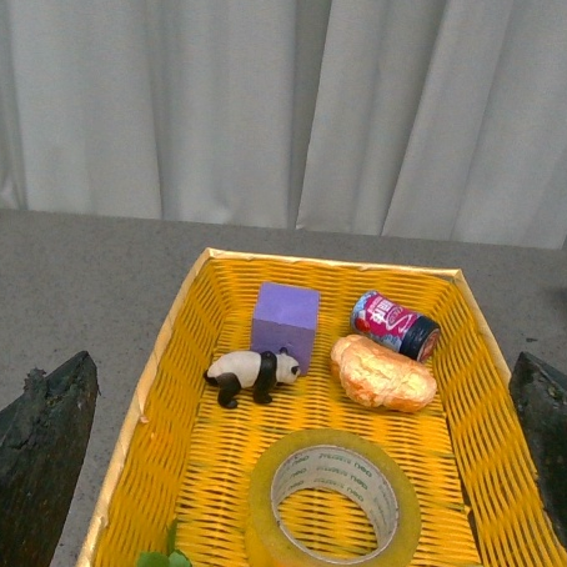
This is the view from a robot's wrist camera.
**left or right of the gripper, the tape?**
right

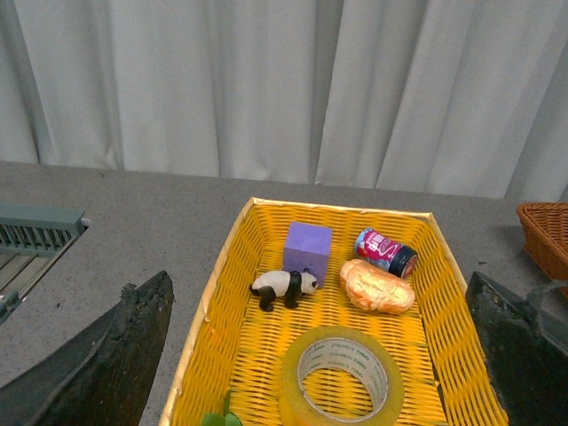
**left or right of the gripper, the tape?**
right

